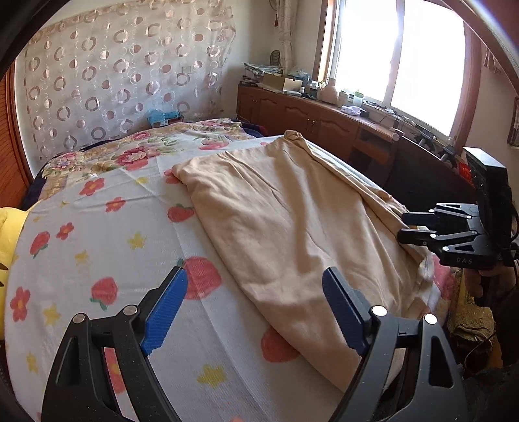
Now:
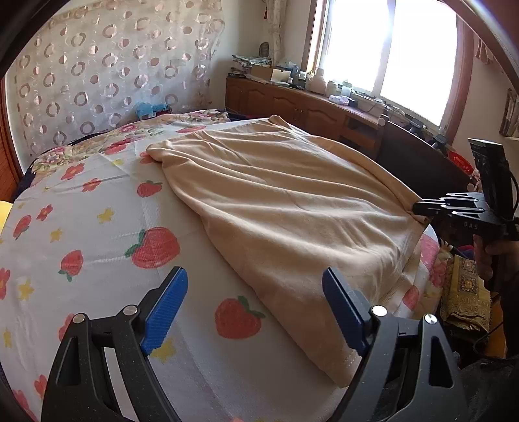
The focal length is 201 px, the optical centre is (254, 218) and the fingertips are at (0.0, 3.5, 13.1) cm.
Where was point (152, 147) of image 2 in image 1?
[179, 167]
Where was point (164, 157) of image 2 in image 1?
[193, 180]
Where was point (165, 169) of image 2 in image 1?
[196, 193]
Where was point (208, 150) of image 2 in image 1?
[233, 172]
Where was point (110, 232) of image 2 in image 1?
[144, 259]
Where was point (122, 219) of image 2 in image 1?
[156, 246]
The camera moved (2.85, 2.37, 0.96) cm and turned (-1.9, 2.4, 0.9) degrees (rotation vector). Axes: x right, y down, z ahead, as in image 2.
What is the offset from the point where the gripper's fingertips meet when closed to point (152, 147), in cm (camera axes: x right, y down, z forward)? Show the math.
In image 1: (179, 167)
Lens distortion: too large to triangulate
Estimated depth ~ 27.4 cm
Right of the camera ~ -16.2 cm
Down from the camera ~ -11.2 cm
Offset = (right, down, depth) - fingertips = (-16.2, -11.2, 27.4) - (0.0, 3.5, 13.1) = (-16.2, -14.7, 14.3) cm
Between the fingers? no
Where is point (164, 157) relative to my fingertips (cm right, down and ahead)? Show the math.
In image 1: (193, 180)
Lens distortion: too large to triangulate
Estimated depth ~ 24.6 cm
Right of the camera ~ -12.4 cm
Down from the camera ~ -8.3 cm
Offset = (right, down, depth) - fingertips = (-12.4, -8.3, 24.6) - (0.0, 3.5, 13.1) = (-12.4, -11.8, 11.5) cm
Between the fingers? no
